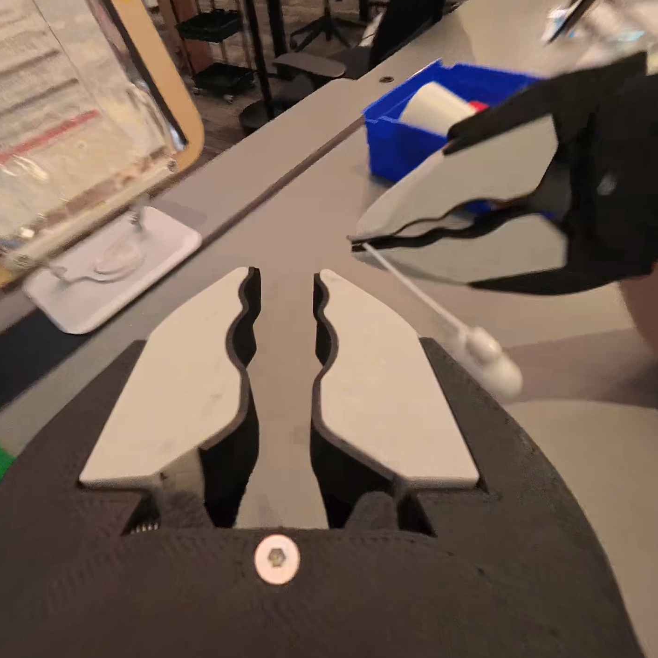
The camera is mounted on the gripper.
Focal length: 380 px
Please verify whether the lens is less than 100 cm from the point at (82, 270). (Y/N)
Y.
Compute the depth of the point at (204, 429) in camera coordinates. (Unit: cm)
7.0 cm.
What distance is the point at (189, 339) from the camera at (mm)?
90 mm.
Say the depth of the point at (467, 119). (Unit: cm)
17.9 cm.
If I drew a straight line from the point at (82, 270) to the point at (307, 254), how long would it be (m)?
0.329 m.
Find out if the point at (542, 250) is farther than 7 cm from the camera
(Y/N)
Y.
